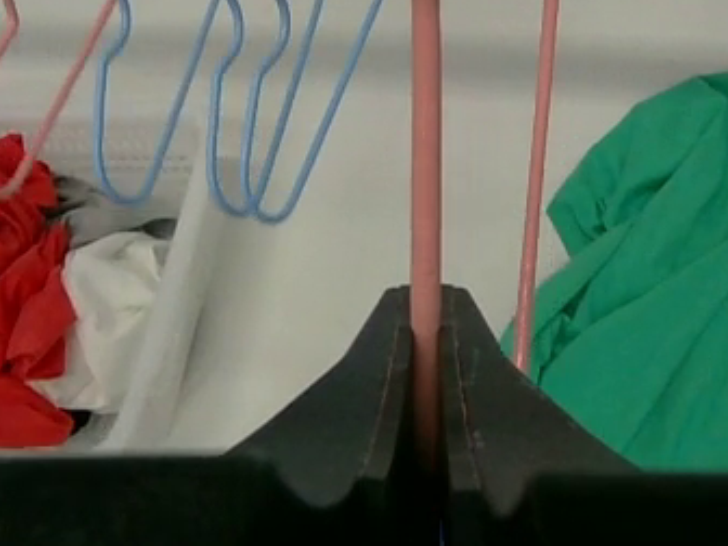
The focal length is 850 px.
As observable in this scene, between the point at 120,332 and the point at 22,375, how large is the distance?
0.211 feet

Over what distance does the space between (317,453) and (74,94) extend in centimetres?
79.1

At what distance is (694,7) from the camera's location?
0.645m

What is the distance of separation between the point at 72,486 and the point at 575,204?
0.585 metres

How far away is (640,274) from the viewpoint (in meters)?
0.544

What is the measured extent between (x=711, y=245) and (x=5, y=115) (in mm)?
547

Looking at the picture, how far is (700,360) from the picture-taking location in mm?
521

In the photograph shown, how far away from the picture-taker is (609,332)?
1.766ft

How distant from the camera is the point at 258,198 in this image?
0.683m

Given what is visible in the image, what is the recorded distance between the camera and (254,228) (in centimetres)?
68.0

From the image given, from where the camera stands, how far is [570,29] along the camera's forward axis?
26.45 inches

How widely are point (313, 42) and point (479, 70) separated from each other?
0.527 feet

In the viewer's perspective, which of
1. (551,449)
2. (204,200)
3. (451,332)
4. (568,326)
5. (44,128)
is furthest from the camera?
(44,128)

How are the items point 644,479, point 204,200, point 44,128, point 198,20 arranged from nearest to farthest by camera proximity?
1. point 644,479
2. point 204,200
3. point 44,128
4. point 198,20

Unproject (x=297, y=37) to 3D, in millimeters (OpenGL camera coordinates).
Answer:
(-59, 212, -756)

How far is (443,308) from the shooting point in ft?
0.427

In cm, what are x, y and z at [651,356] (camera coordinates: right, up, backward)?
(18.3, -5.3, -52.9)

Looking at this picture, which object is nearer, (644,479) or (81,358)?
(644,479)

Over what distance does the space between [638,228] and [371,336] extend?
47.6cm

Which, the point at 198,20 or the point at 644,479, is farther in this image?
the point at 198,20

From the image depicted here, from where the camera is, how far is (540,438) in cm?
8.2

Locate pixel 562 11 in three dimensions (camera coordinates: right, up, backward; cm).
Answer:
(16.6, 21.8, -68.2)

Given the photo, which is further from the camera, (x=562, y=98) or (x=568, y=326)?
(x=562, y=98)
